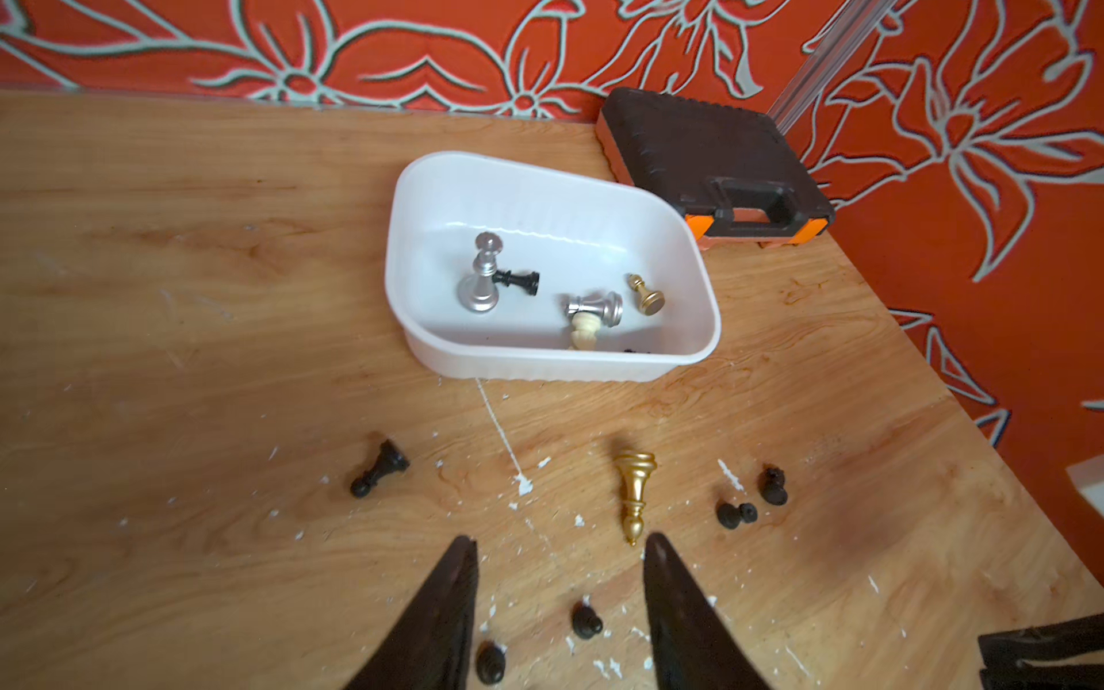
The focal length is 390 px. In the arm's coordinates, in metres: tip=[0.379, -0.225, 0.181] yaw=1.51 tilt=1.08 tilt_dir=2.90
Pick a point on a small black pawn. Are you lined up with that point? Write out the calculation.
Small black pawn: at (388, 463)
Going straight down, the gripper lands at: (469, 581)
Gap right in the image ≈ -0.056 m
Gap up in the image ≈ 0.055 m
Image right, in the arm's axes = (cos(yaw), sin(yaw)) = (cos(1.51), sin(1.51)) = (0.061, 0.998)
Image up, in the arm's axes = (-sin(yaw), cos(yaw)) = (-0.998, 0.061)
Move = gap right · image right + gap up · image up = -0.056 · (0.061, 0.998) + 0.055 · (-0.998, 0.061) = (-0.058, -0.053) m
Target = tip + move = (0.379, -0.225) + (-0.058, -0.053) = (0.321, -0.278) m
Length of the move = √((-0.058)² + (-0.053)²) = 0.079 m
Lined up (within 0.02 m)? 0.079 ≥ 0.02, so no
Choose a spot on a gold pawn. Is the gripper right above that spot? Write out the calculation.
Gold pawn: at (634, 463)
Going straight down, the gripper lands at: (469, 581)
Gap right in the image ≈ 0.101 m
Gap up in the image ≈ 0.067 m
Image right, in the arm's axes = (cos(yaw), sin(yaw)) = (cos(1.51), sin(1.51)) = (0.061, 0.998)
Image up, in the arm's axes = (-sin(yaw), cos(yaw)) = (-0.998, 0.061)
Move = gap right · image right + gap up · image up = 0.101 · (0.061, 0.998) + 0.067 · (-0.998, 0.061) = (-0.061, 0.105) m
Target = tip + move = (0.379, -0.225) + (-0.061, 0.105) = (0.318, -0.120) m
Length of the move = √((-0.061)² + 0.105²) = 0.121 m
Lined up (within 0.02 m)? 0.121 ≥ 0.02, so no
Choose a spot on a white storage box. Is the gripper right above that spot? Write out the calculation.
White storage box: at (588, 231)
Going straight down, the gripper lands at: (469, 581)
Gap right in the image ≈ 0.074 m
Gap up in the image ≈ 0.269 m
Image right, in the arm's axes = (cos(yaw), sin(yaw)) = (cos(1.51), sin(1.51)) = (0.061, 0.998)
Image up, in the arm's axes = (-sin(yaw), cos(yaw)) = (-0.998, 0.061)
Move = gap right · image right + gap up · image up = 0.074 · (0.061, 0.998) + 0.269 · (-0.998, 0.061) = (-0.264, 0.090) m
Target = tip + move = (0.379, -0.225) + (-0.264, 0.090) = (0.115, -0.135) m
Length of the move = √((-0.264)² + 0.090²) = 0.279 m
Lined up (within 0.02 m)? 0.279 ≥ 0.02, so no
